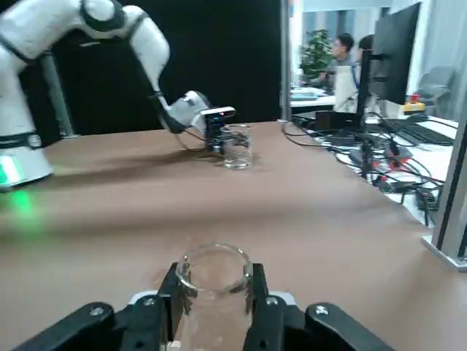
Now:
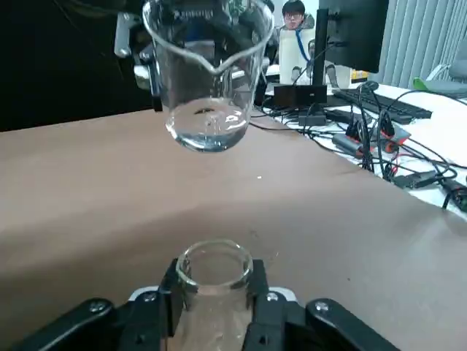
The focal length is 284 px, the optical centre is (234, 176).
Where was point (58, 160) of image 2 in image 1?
[147, 152]
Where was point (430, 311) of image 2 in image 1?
[342, 247]
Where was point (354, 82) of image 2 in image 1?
[407, 114]
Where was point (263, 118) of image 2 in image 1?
[304, 136]
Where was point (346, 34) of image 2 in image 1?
[387, 71]
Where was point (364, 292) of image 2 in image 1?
[307, 235]
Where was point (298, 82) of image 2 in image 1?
[349, 111]
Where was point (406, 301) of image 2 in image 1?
[330, 242]
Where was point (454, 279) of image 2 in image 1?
[372, 238]
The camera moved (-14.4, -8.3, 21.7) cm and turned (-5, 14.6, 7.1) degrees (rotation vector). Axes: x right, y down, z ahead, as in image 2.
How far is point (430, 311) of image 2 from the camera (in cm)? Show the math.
In image 1: (342, 247)
Lens distortion: small
Corrected for the turn = (342, 247) rotated by (5, -14.6, -7.1) degrees = (270, 209)
Shift in x = 270 − 430 = -160 px
Pixels from centre = 270 − 234 = 36 px
Depth = (focal length × move right − pixels from centre × move ahead) ÷ shift = (284 × (-14.4) − 36 × 21.7) ÷ (-160) = (-4089.6 − 781.2) ÷ (-160) = -4870.8 ÷ (-160) = 30.4 cm
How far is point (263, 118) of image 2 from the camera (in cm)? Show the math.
In image 1: (304, 136)
Lens distortion: small
Corrected for the turn = (304, 136) rotated by (5, -14.6, -7.1) degrees = (224, 108)
Shift in x = 224 − 263 = -39 px
Pixels from centre = 224 − 234 = -10 px
Depth = (focal length × move right − pixels from centre × move ahead) ÷ shift = (284 × (-14.4) − (-10) × 21.7) ÷ (-39) = (-4089.6 − (-217)) ÷ (-39) = -3872.6 ÷ (-39) = 99.3 cm
